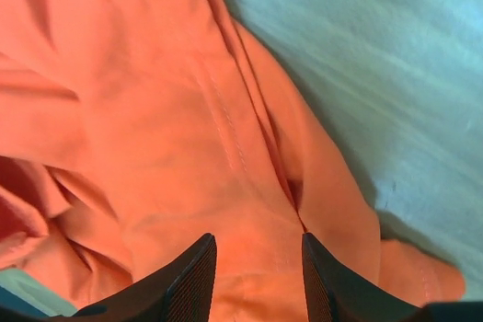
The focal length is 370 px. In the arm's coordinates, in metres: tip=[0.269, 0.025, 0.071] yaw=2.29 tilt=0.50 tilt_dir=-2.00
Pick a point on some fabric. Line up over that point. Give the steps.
Fabric: pixel (141, 129)
Going straight down, the gripper lands at: (275, 205)
Offset right in the image ≈ -0.061 m
Offset up in the image ≈ 0.038 m
Image right, in the arm's axes = (cos(yaw), sin(yaw)) = (cos(2.29), sin(2.29)) = (-0.659, 0.752)
Image up, in the arm's axes = (-sin(yaw), cos(yaw)) = (-0.752, -0.659)
Move = offset right × image right + offset up × image up = -0.061 × (-0.659, 0.752) + 0.038 × (-0.752, -0.659) = (0.012, -0.071) m
New position = tip + move = (0.269, 0.025) + (0.012, -0.071) = (0.281, -0.046) m
Distance to move = √(0.012² + (-0.071)²) = 0.072 m
Lined up to begin with (within 0.02 m)? 0.072 ≥ 0.02, so no
